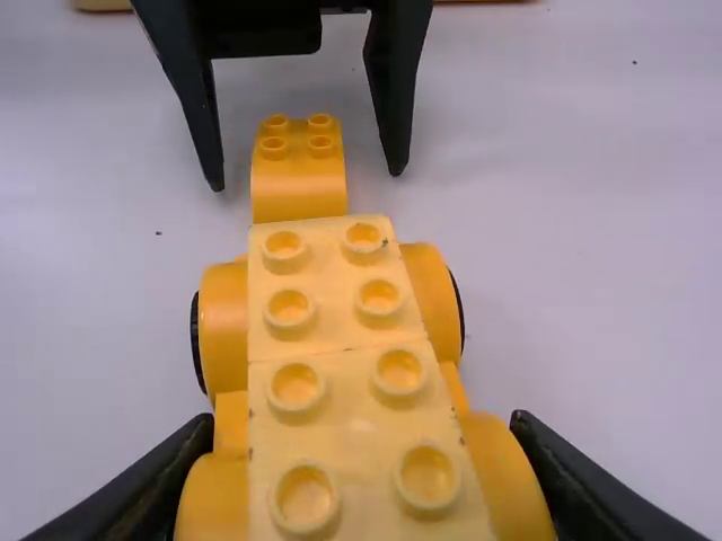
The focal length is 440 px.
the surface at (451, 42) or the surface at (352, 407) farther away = The surface at (451, 42).
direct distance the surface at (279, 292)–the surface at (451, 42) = 272 mm.
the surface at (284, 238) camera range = 95 mm.
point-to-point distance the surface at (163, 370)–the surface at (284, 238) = 55 mm.
